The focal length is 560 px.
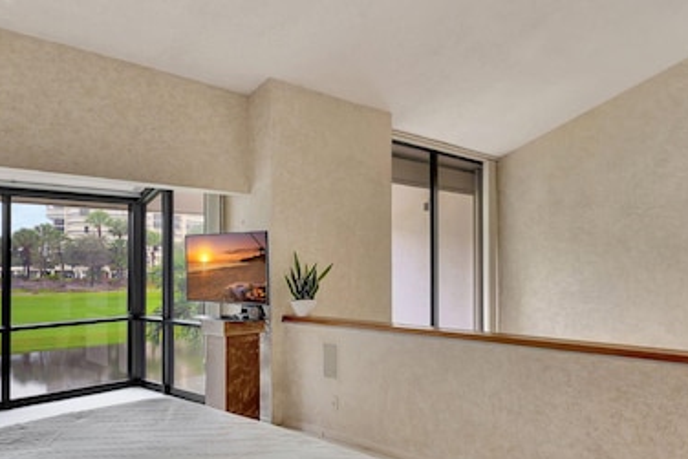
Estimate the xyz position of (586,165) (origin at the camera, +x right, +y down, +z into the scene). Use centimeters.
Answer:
(268, -71, 589)

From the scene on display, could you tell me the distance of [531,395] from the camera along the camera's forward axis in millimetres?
2969

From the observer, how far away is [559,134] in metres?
6.15

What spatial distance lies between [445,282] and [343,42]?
3.35 meters

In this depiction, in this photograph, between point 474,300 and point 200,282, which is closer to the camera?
point 200,282

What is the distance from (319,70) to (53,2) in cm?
177

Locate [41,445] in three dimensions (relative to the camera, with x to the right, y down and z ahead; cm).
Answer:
(-107, 78, 216)

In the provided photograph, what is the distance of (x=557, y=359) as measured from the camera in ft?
9.37

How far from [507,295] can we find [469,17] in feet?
12.1

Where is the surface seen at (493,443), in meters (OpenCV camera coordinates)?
(0.88, 1.25, 3.15)

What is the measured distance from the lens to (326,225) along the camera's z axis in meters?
4.87

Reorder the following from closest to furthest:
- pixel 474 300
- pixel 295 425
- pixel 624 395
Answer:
1. pixel 624 395
2. pixel 295 425
3. pixel 474 300

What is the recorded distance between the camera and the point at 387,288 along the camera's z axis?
5.31m

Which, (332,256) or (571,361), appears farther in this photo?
(332,256)

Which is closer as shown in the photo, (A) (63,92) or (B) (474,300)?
(A) (63,92)

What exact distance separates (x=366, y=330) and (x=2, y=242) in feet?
11.2

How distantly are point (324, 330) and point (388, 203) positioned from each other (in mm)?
1574

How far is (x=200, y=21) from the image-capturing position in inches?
152

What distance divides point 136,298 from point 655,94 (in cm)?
568

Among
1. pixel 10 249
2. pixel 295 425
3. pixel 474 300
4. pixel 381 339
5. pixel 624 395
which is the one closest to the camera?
pixel 624 395

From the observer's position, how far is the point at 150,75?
14.4 feet

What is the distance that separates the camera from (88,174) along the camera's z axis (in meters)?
4.09

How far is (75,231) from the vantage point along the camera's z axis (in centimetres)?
572
